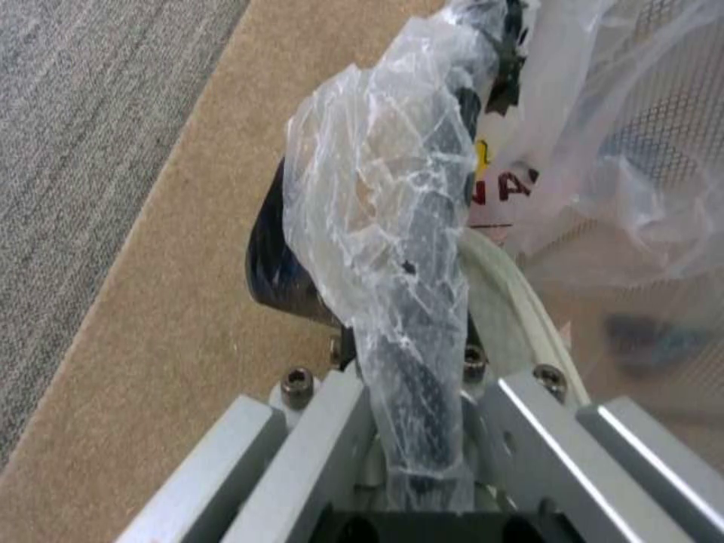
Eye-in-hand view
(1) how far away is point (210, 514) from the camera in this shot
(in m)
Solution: 0.07 m.
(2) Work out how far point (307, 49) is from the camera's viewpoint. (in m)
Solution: 0.52 m.
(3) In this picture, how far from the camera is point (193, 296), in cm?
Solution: 40 cm.
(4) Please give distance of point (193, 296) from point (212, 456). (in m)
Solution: 0.36 m.
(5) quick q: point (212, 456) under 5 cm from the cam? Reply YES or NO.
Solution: NO.
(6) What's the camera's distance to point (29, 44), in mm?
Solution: 438 mm.
